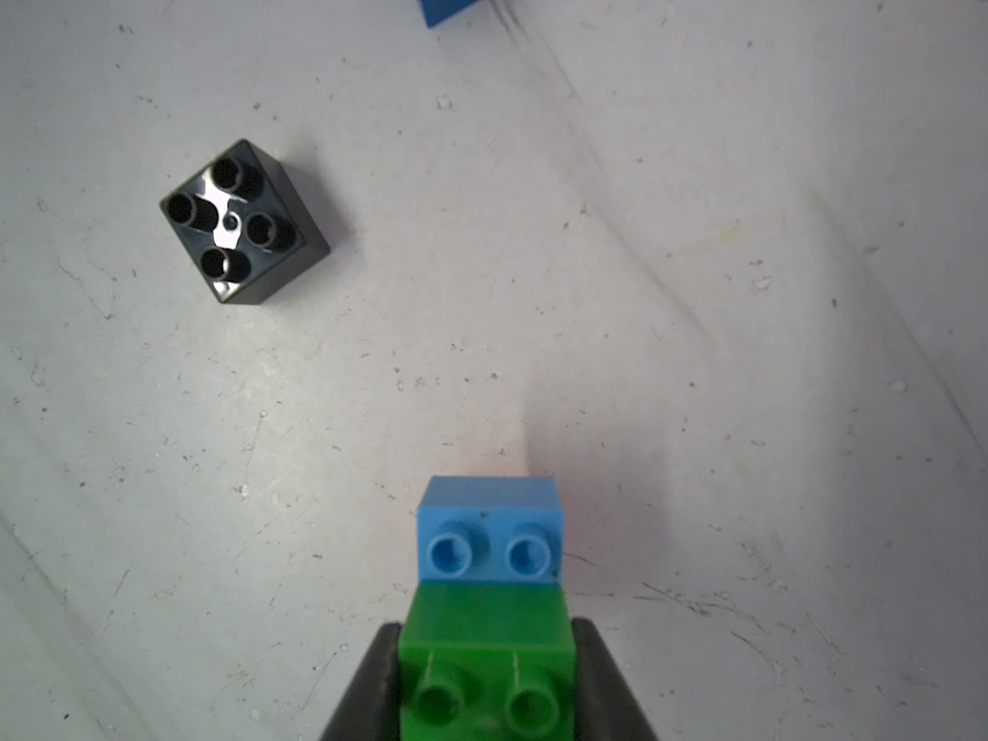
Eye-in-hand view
Using the gripper's own axes, the move from the fingertips to the green brick located at (486, 639) is 0.00 meters to the right, 0.02 meters up and 0.01 meters back.
